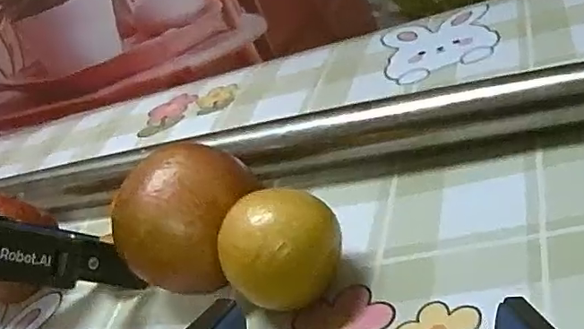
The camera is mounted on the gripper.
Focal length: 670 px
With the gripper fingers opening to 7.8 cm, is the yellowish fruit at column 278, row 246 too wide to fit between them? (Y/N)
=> N
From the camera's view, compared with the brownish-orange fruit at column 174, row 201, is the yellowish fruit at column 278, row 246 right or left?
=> right
